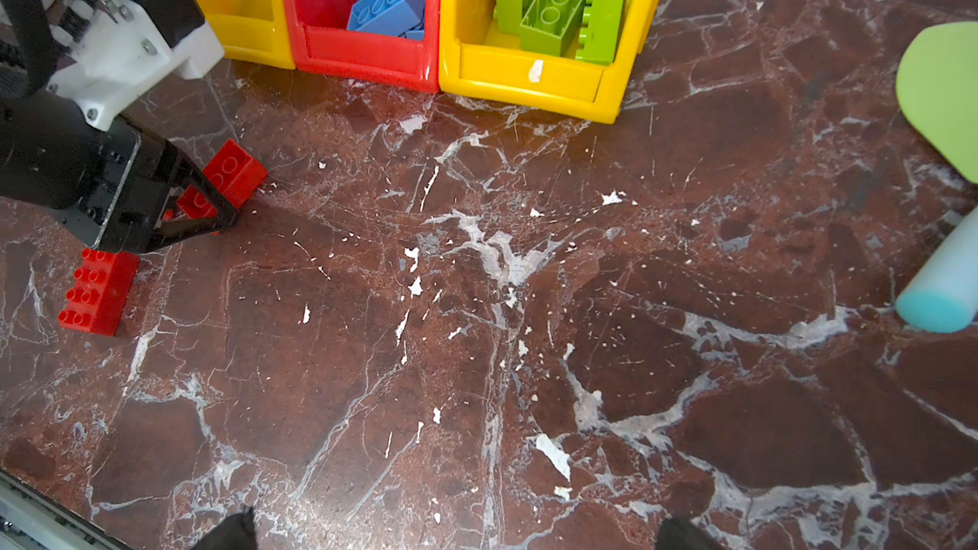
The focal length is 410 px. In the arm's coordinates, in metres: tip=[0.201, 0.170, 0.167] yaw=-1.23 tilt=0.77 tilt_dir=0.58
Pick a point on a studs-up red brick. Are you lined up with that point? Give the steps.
Studs-up red brick: at (98, 290)
Going straight down, the gripper lands at: (504, 468)
Gap right in the picture ≈ -0.306 m
Gap up in the picture ≈ 0.118 m
Picture right, in the arm's axes = (cos(yaw), sin(yaw)) = (cos(-1.23), sin(-1.23)) = (0.334, -0.942)
Picture up, in the arm's axes = (-sin(yaw), cos(yaw)) = (0.942, 0.334)
Move = gap right × picture right + gap up × picture up = -0.306 × (0.334, -0.942) + 0.118 × (0.942, 0.334) = (0.009, 0.328) m
Goal = tip + move = (0.201, 0.170) + (0.009, 0.328) = (0.210, 0.498) m
Distance to move = √(0.009² + 0.328²) = 0.328 m
Lined up (within 0.02 m)? 0.328 ≥ 0.02, so no
